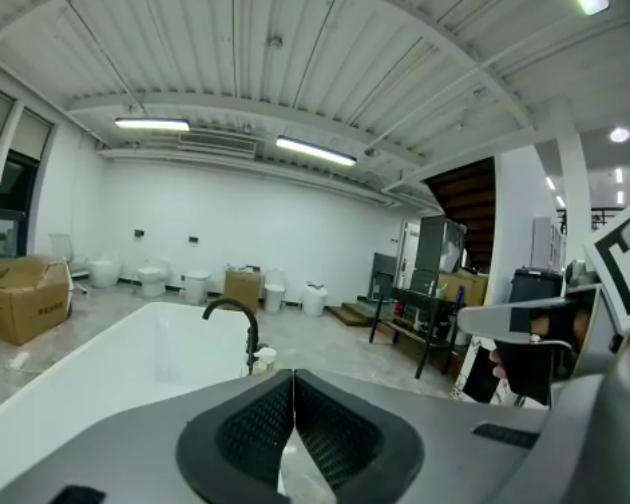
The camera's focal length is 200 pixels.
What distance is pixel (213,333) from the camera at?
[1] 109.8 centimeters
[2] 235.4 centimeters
1
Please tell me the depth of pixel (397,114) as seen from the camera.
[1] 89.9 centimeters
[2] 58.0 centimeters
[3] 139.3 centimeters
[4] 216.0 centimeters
4
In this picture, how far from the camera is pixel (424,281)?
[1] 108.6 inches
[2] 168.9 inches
1
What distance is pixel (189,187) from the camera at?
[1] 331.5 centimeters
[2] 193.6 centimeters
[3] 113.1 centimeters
1
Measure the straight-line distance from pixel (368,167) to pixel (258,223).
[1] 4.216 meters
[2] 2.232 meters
2
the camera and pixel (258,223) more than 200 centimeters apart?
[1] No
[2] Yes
2
